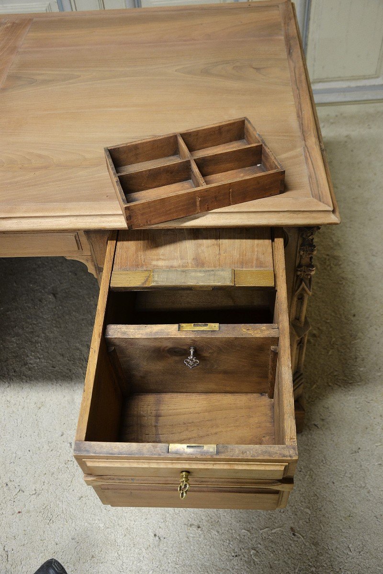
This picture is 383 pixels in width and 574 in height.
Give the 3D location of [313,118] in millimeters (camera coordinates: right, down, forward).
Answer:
(305, -421, 1266)

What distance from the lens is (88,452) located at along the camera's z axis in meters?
0.81

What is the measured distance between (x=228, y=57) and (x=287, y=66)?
0.17 meters

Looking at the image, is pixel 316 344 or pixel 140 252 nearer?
pixel 140 252

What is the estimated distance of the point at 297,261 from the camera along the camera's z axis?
1.15 metres

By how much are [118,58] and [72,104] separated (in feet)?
0.86

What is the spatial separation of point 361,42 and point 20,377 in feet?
6.77

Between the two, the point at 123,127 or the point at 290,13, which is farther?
the point at 290,13

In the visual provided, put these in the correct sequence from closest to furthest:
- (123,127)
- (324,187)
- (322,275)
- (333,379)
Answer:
(324,187) → (123,127) → (333,379) → (322,275)

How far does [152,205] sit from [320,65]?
5.93ft

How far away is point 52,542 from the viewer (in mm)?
1252

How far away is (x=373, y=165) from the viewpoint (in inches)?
85.4

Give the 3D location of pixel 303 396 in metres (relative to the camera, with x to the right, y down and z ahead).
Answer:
(0.32, 0.32, 1.46)

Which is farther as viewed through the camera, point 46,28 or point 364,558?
point 46,28

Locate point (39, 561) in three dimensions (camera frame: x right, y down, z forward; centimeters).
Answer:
(-37, 66, 122)

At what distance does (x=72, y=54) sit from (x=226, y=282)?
0.96 m

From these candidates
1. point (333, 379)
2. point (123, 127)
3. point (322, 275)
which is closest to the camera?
point (123, 127)

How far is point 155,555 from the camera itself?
3.98 feet

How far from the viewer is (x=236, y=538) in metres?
1.23

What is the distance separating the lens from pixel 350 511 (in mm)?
1254

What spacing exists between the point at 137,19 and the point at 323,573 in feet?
5.43

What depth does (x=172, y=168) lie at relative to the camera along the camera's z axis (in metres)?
1.10

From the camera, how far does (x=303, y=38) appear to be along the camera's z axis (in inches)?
92.4
